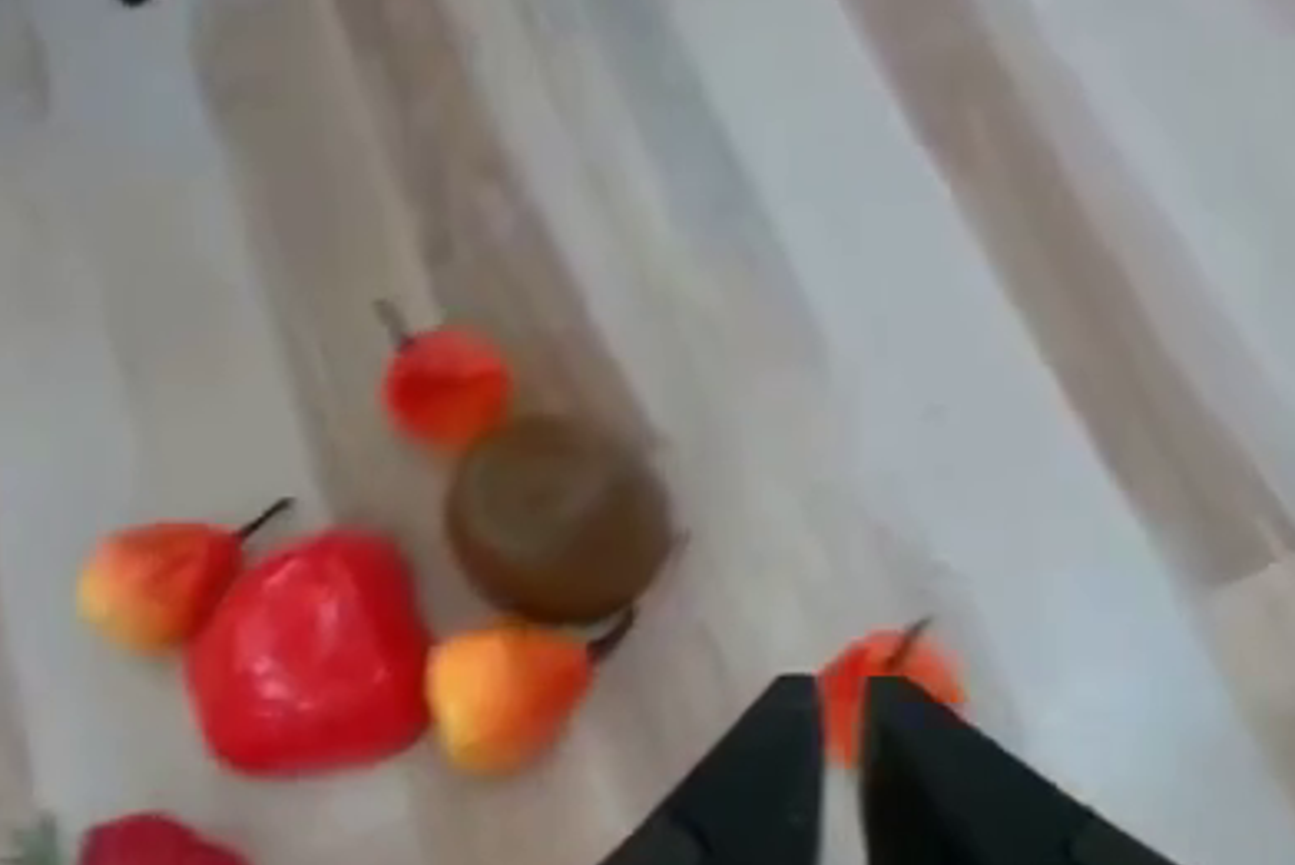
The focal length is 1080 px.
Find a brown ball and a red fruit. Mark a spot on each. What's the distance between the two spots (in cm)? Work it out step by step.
Brown ball: pixel (558, 512), depth ~ 23.0 cm
Red fruit: pixel (309, 651), depth ~ 23.5 cm
Difference across the image ~ 6.3 cm
Depth difference = 23.5 - 23.0 = 0.5 cm
Distance = sqrt(difference across the image**2 + depth difference**2) = sqrt(6.3**2 + 0.5**2) = 6.3 cm
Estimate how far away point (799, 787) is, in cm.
7.8
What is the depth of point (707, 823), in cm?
7.2
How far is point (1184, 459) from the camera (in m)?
0.24
